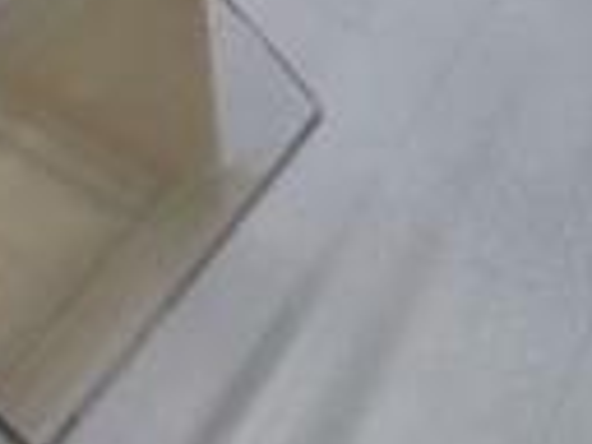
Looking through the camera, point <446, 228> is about 0.37m away.
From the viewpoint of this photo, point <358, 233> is 0.36m away.
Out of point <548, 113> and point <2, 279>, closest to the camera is point <2, 279>.
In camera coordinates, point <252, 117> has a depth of 0.30m.
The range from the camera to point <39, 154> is 0.35m.
